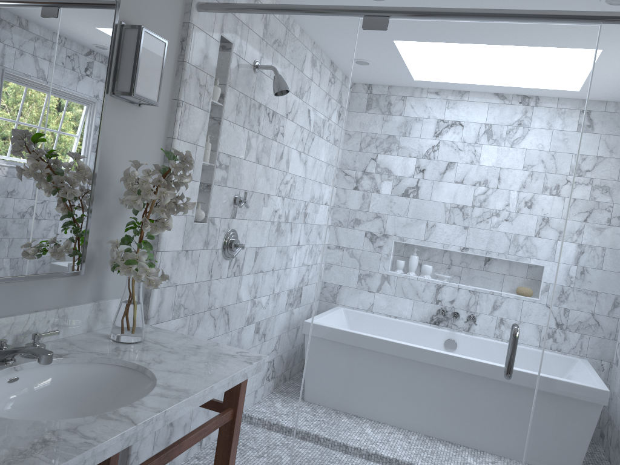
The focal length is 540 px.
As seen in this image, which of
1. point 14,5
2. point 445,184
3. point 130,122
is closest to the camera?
point 14,5

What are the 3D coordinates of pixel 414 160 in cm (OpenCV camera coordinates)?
(128, -88, 660)

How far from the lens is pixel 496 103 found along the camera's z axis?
6.66 m

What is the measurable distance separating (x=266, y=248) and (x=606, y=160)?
4012 mm

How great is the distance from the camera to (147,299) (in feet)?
7.56

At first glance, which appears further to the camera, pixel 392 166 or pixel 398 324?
pixel 392 166

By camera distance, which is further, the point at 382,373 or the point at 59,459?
the point at 382,373

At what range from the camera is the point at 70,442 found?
1.16 m

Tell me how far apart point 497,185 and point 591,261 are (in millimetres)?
1290

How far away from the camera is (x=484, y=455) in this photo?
450cm

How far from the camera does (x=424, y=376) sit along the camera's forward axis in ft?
15.8

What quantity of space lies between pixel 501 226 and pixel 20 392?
5393 millimetres

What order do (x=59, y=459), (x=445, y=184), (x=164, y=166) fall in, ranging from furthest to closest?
(x=445, y=184)
(x=164, y=166)
(x=59, y=459)

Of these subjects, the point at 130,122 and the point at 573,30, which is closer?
the point at 130,122

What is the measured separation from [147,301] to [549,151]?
5451 millimetres

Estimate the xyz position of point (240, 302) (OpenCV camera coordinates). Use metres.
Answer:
(-0.67, 0.67, 5.15)

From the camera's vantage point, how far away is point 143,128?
213cm

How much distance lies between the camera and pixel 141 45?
191 cm

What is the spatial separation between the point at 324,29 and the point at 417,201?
239 cm

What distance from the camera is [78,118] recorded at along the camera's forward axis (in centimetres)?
177

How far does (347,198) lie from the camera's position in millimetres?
6643

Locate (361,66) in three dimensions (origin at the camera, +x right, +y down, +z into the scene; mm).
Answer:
(665, -2129, 6903)

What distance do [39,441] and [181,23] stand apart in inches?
67.7
